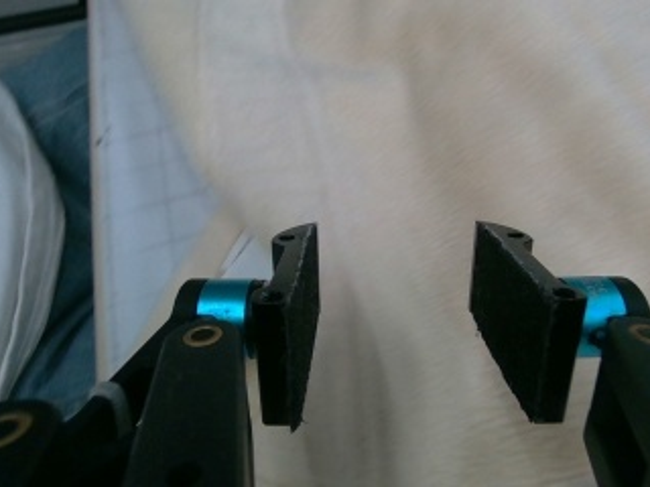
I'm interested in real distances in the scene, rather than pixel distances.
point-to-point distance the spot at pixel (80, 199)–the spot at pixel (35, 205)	3.3 centimeters
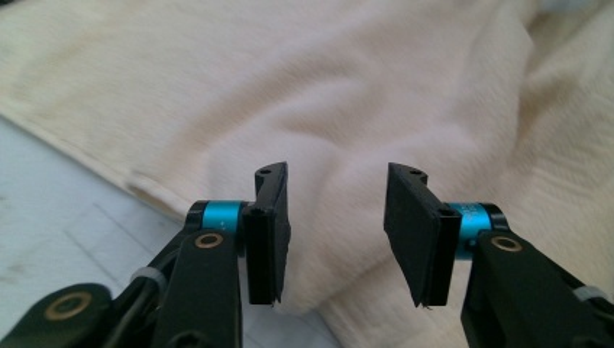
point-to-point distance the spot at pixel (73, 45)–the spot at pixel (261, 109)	19.7 centimeters
